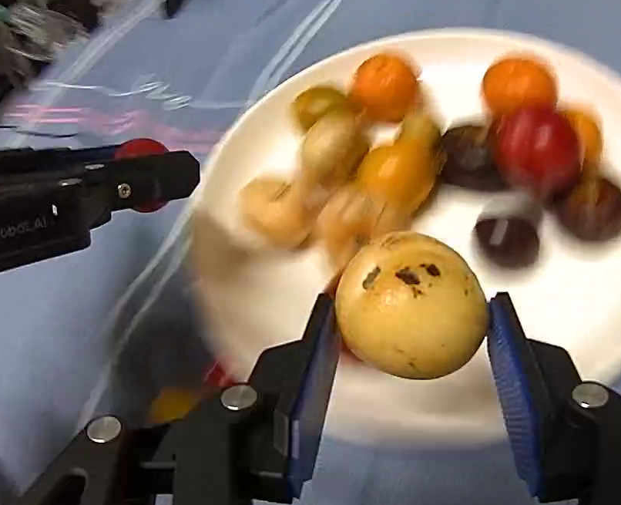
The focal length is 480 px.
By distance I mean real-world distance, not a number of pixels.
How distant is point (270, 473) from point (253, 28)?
430 mm

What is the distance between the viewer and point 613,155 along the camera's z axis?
210mm

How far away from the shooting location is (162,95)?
0.40m

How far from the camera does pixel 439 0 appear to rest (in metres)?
0.38

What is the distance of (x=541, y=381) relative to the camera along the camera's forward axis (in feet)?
0.26

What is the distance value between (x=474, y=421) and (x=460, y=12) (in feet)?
1.12

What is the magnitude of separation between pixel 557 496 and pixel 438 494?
0.384ft

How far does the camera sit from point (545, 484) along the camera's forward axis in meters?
0.06

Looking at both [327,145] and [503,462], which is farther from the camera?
[327,145]

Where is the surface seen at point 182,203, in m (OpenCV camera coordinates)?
(-0.088, -0.031, 0.313)

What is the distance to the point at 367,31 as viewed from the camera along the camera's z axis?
0.37 metres

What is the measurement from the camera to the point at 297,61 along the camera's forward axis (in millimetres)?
369

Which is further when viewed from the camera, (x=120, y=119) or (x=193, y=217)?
(x=120, y=119)

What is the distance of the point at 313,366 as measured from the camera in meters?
0.10

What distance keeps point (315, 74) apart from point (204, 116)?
4.38 inches

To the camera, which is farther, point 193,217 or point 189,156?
point 193,217

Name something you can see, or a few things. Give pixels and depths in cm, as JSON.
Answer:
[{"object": "spotted yellow fruit", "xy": [412, 306], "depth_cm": 10.4}]

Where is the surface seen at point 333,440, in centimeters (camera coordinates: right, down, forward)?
(0.7, 8.1, 19.3)
